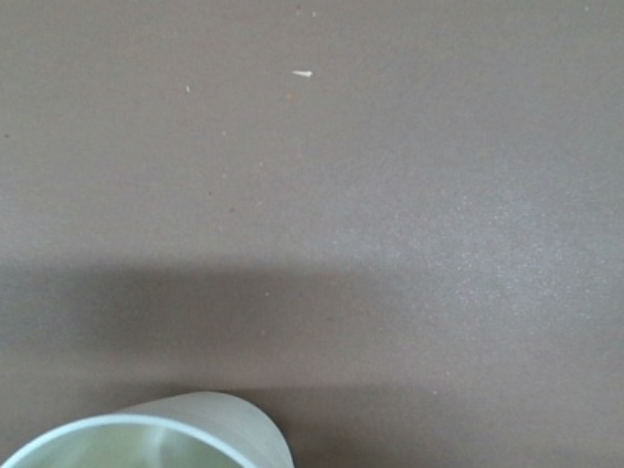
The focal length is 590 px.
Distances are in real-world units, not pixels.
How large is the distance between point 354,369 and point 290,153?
0.075 m

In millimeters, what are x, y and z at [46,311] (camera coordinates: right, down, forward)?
(-91, 27, 200)

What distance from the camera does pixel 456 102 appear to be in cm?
20.0

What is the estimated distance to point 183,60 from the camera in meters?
0.206

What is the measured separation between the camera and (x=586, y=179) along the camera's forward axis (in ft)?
0.644

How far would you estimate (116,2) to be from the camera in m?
0.208

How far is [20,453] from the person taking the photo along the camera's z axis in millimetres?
123

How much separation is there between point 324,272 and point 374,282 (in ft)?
0.056

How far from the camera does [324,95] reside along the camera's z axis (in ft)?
0.664

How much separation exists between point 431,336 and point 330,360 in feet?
0.113

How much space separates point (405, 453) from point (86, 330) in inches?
4.54

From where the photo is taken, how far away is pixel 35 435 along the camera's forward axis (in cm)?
19.7

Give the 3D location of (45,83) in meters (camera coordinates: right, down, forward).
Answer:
(-0.091, -0.051, 0.207)

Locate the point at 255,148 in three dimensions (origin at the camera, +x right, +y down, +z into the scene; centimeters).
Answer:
(-1.9, -2.8, 20.2)

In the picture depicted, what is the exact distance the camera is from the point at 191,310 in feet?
0.649

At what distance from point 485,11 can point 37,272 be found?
0.575 ft

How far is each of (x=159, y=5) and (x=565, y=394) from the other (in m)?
0.189

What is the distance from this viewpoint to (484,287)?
0.194 m
